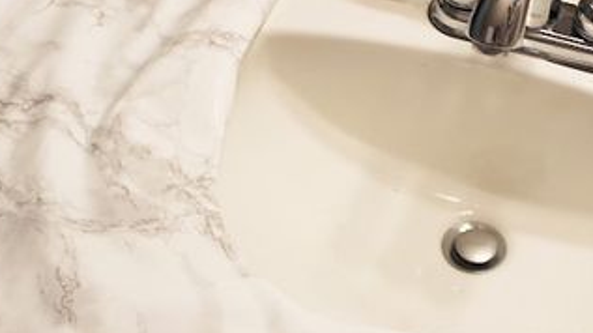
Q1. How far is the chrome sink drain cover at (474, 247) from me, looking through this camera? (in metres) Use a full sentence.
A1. The z-distance from the camera to the chrome sink drain cover at (474, 247) is 1.163 m.

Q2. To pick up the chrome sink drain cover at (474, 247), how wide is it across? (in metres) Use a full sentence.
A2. The estimated width of the chrome sink drain cover at (474, 247) is 0.048 m.

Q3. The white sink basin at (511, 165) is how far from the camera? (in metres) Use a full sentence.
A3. The distance between the lens and the white sink basin at (511, 165) is 1.174 m.

